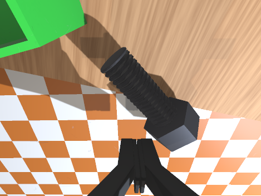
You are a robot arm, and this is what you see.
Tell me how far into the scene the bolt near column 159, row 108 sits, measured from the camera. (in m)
0.090 metres
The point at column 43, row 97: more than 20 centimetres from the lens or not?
no
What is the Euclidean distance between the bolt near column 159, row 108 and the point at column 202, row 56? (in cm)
4.5 centimetres
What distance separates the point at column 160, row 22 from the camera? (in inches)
3.4 inches
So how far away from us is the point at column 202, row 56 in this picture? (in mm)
99 millimetres
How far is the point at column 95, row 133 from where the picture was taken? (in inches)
5.3 inches
